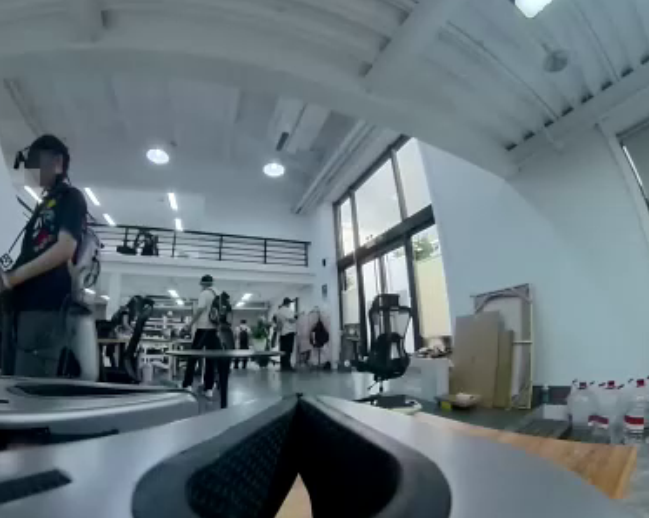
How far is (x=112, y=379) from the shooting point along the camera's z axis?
1.714m

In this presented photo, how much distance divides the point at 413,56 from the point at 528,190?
1813mm

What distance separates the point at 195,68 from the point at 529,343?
10.698ft

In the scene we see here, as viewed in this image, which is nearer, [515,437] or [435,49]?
[515,437]

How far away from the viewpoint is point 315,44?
1.412 metres

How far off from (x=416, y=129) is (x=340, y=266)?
398.7 centimetres

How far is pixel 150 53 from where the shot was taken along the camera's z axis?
1039mm

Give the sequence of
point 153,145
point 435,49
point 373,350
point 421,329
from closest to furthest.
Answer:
point 435,49
point 373,350
point 421,329
point 153,145

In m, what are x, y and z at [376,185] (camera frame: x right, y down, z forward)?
(1.016, -1.433, 4.994)

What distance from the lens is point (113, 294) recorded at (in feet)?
14.415

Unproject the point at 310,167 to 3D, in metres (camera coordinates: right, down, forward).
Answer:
(-0.298, -2.057, 5.749)

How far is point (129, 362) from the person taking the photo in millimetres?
1829

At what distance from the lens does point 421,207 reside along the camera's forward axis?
3.903 metres

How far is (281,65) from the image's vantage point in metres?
1.344

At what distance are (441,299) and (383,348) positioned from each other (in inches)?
60.46

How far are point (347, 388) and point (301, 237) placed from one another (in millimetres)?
3964

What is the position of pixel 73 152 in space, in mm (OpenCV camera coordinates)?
(-5129, -2304, 3902)

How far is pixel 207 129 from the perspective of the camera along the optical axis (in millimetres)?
4369

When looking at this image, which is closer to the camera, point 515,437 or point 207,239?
point 515,437

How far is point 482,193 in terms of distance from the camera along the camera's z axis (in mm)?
2727

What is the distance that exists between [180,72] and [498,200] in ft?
9.964

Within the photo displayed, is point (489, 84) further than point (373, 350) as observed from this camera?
No

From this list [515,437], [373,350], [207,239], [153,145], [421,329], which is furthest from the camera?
[207,239]
